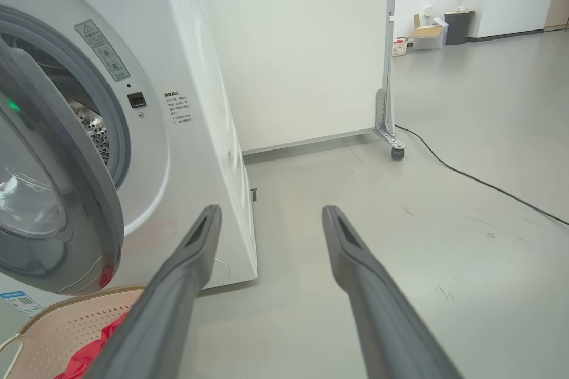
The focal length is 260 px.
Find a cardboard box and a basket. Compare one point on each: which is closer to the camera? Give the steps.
Cardboard box: at (429, 36), depth: about 234.4 cm
Basket: at (66, 327), depth: about 48.2 cm
Depths: 48.2 < 234.4
Answer: basket
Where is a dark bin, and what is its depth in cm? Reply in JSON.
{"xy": [459, 20], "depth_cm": 227.5}
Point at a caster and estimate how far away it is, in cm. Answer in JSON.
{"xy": [396, 151], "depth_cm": 91.3}
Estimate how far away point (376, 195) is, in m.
0.788
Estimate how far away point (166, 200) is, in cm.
43.0
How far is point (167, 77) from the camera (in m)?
0.328
